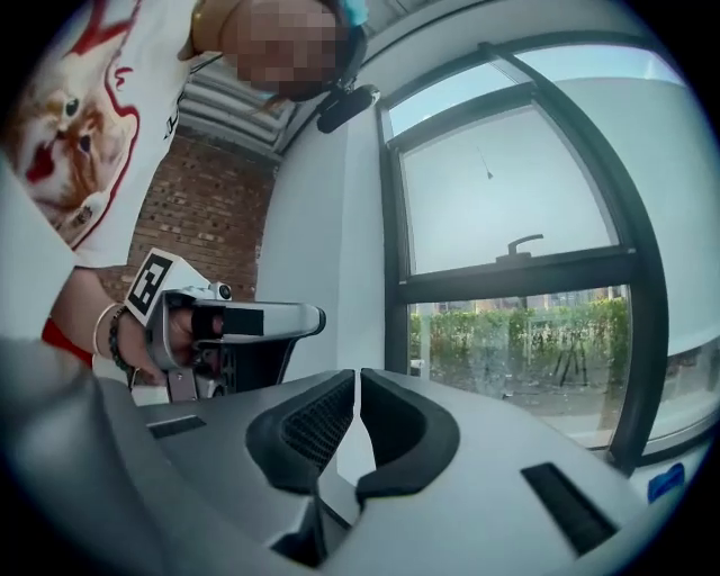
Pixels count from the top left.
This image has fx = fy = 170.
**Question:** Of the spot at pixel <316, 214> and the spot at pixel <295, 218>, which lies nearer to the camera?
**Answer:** Should be the spot at pixel <316, 214>.

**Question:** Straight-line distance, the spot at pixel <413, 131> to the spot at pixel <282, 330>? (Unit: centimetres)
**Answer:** Close to 112.7 centimeters.

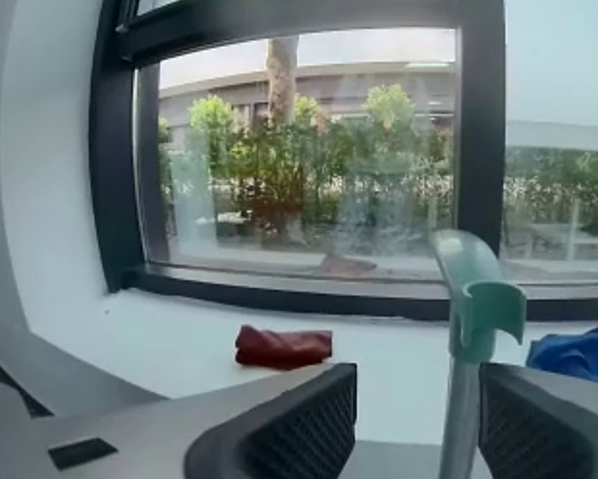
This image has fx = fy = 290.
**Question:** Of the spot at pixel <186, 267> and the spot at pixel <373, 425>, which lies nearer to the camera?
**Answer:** Should be the spot at pixel <373, 425>.

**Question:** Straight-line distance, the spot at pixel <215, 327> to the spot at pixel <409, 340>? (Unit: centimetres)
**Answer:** Close to 38.8 centimeters.

